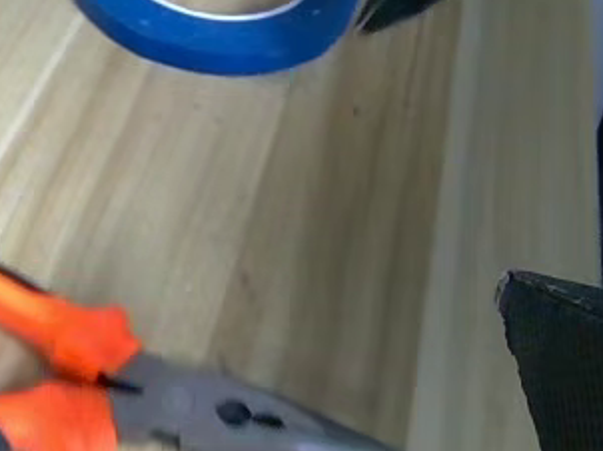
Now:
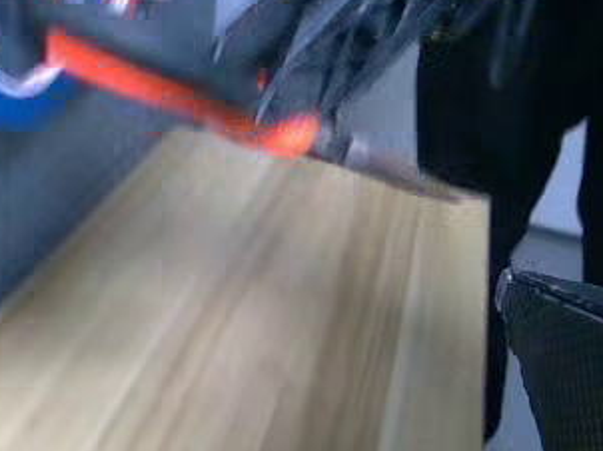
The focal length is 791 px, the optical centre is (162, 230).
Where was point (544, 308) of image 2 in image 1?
on the gripper
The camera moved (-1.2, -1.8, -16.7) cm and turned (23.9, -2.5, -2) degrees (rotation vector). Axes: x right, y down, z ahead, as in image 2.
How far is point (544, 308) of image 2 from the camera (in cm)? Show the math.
Same point in image 1: it moves with the camera, so can't triangulate
Depth ~ 9.6 cm
